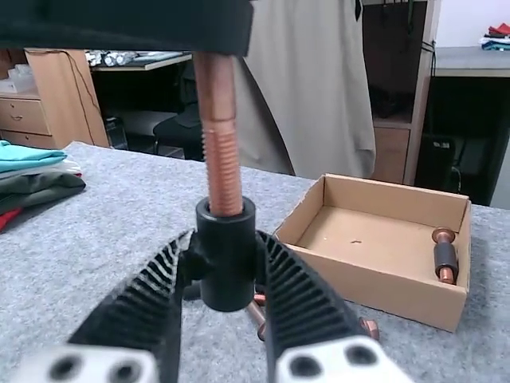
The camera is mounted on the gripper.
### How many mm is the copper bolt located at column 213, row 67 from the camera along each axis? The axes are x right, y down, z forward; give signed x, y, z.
(-10, -33, 100)

